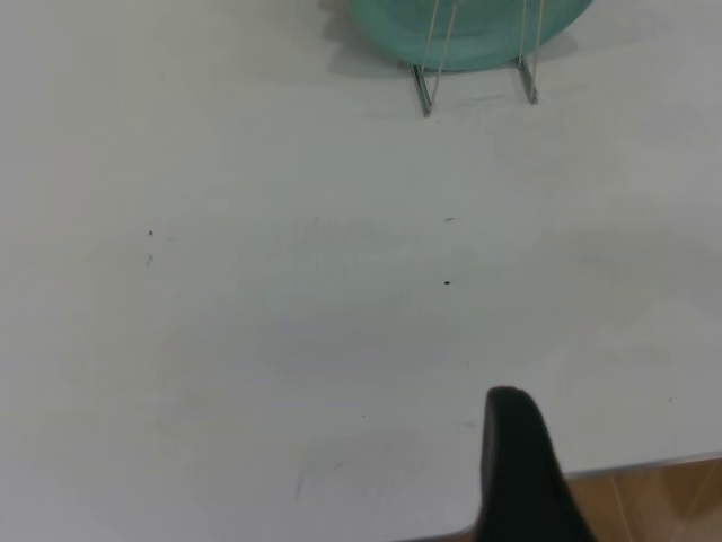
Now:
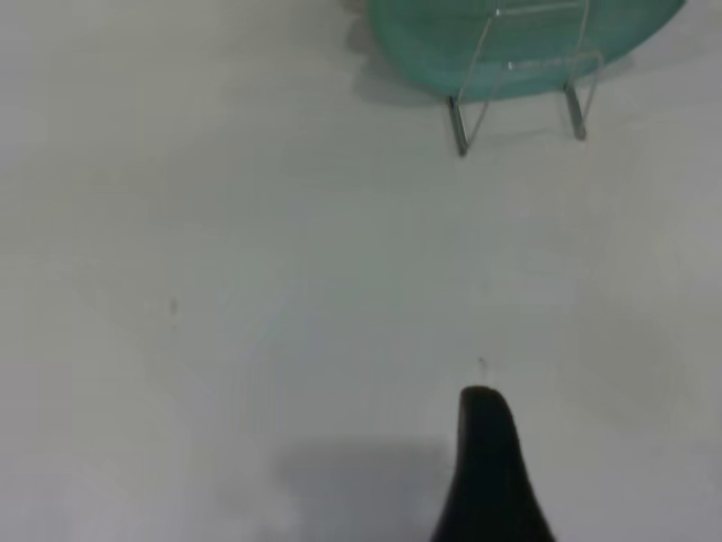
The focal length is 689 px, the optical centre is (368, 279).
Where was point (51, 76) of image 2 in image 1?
[55, 55]
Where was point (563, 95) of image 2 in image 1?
[516, 70]
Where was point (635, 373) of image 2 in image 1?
[593, 294]
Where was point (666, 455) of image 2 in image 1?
[628, 366]
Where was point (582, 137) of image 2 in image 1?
[533, 101]
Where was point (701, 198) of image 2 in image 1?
[644, 149]
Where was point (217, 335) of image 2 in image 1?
[192, 264]
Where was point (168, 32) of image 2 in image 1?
[164, 22]
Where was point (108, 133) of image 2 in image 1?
[103, 99]
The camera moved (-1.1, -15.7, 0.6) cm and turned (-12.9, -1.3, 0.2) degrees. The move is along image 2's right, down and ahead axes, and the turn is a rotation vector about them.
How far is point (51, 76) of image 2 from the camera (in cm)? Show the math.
In image 1: (55, 55)
Lens distortion: small
With the camera's turn undone = (55, 55) rotated by (12.9, 1.3, -0.2) degrees = (40, -129)
Disparity in y = -129 - 76 = -205 px
Pixels from centre = -129 - 279 = -408 px
Depth = (focal length · move down - pixels from centre · move ahead) / disparity = (689 · (-15.7) - (-408) · 0.6) / (-205) = (-10817.3 - (-244.8)) / (-205) = -10572.5 / (-205) = 51.6 cm
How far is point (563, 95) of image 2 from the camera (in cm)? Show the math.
In image 1: (516, 70)
Lens distortion: small
With the camera's turn undone = (516, 70) rotated by (12.9, 1.3, -0.2) degrees = (548, -118)
Disparity in y = -118 - 95 = -213 px
Pixels from centre = -118 - 279 = -397 px
Depth = (focal length · move down - pixels from centre · move ahead) / disparity = (689 · (-15.7) - (-397) · 0.6) / (-213) = (-10817.3 - (-238.2)) / (-213) = -10579.1 / (-213) = 49.7 cm
